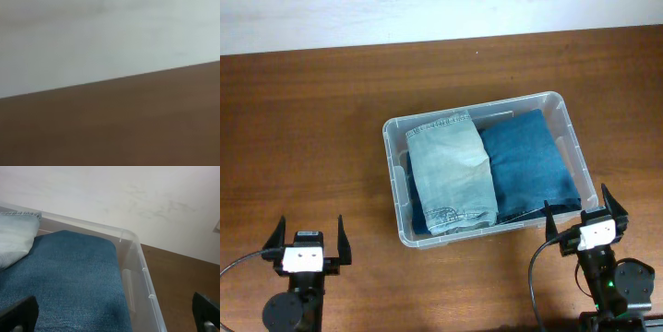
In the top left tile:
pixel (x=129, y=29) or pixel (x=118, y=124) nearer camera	pixel (x=118, y=124)
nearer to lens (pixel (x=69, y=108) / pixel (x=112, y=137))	pixel (x=112, y=137)
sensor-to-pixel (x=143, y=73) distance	63.6cm
